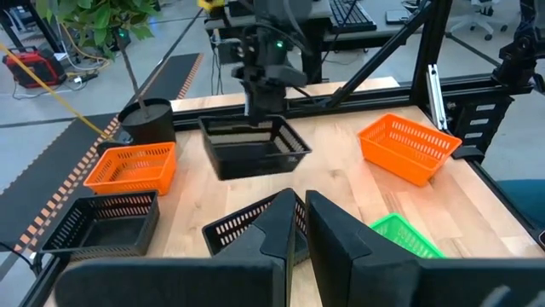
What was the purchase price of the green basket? The price of the green basket cannot be determined from the photo.
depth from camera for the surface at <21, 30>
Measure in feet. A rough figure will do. 13
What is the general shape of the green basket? Rectangular, with an open top
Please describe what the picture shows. The picture shows a wooden work surface with black, orange and green plastic baskets on and around it, a robotic gripper in the foreground, another robotic arm above the table, and a potted plant to the left.
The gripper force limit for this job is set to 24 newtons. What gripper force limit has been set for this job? 24 newtons
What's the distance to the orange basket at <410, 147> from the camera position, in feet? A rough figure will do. 2
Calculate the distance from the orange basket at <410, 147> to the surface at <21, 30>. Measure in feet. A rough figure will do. 18
